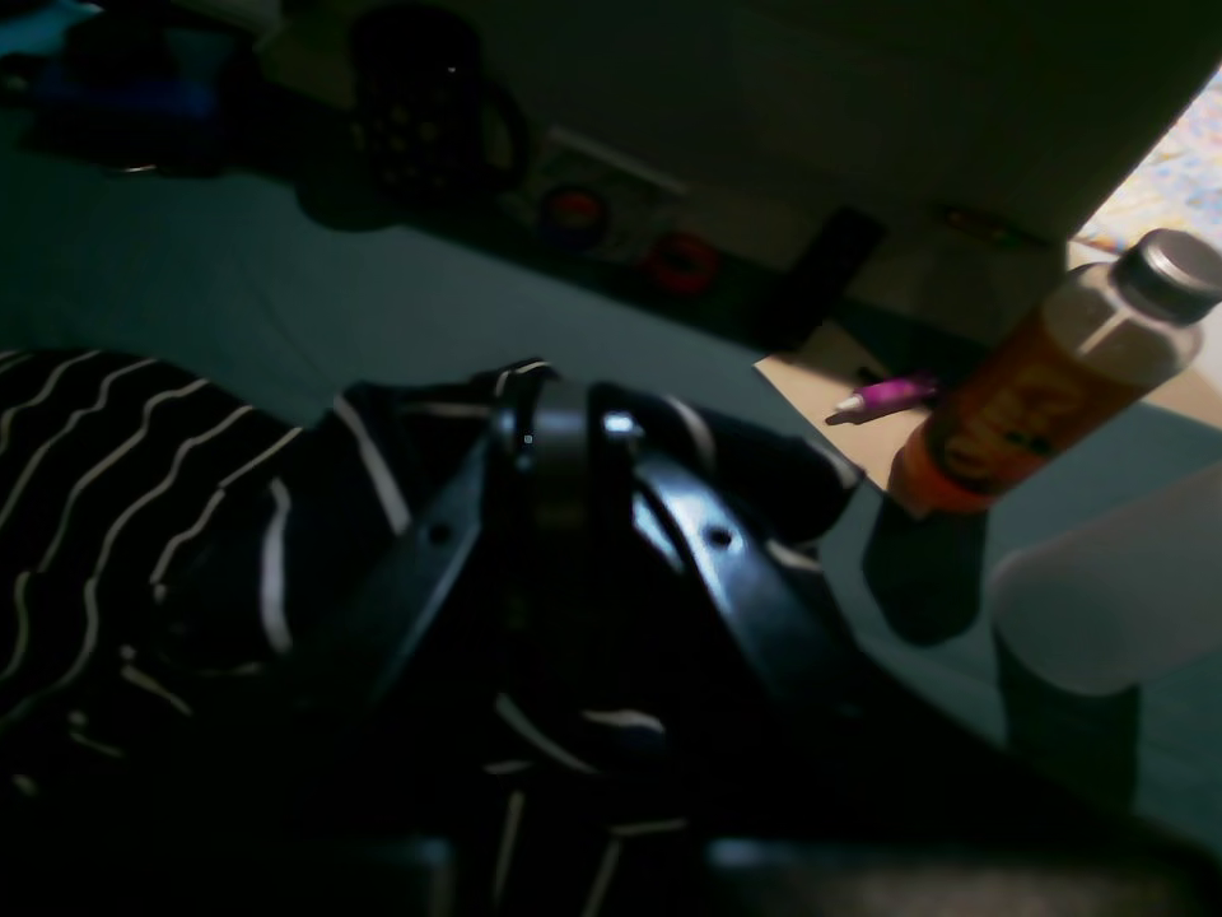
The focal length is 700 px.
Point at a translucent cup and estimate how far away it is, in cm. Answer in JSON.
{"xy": [1134, 594], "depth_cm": 31.0}
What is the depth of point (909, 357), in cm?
47.2
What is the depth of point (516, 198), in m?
0.504
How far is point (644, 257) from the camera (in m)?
0.488
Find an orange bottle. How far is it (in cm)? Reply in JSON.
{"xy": [1106, 339], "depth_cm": 29.1}
